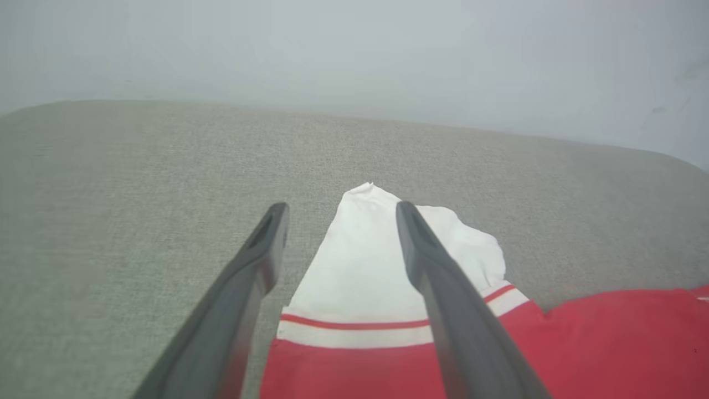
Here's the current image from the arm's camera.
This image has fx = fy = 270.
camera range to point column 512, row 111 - 54.5 cm
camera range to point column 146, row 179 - 23.5 cm
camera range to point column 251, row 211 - 22.6 cm
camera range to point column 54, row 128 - 26.8 cm
